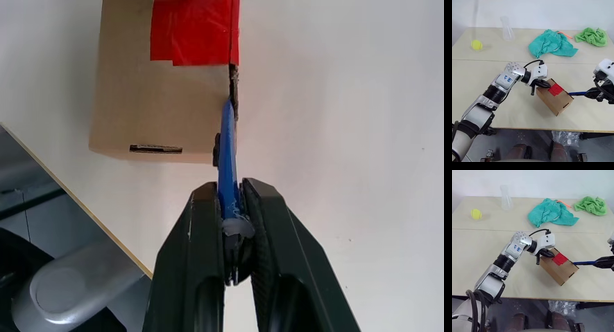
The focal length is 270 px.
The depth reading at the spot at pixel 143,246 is 9.3 inches.
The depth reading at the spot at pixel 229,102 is 5.5 inches.
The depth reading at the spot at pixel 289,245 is 2.4 inches.
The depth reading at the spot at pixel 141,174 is 9.4 inches.
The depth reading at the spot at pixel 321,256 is 2.5 inches.
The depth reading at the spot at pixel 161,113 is 6.4 inches.
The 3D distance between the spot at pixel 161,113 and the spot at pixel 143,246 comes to 5.1 inches.
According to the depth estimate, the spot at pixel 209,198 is 3.0 inches from the camera.
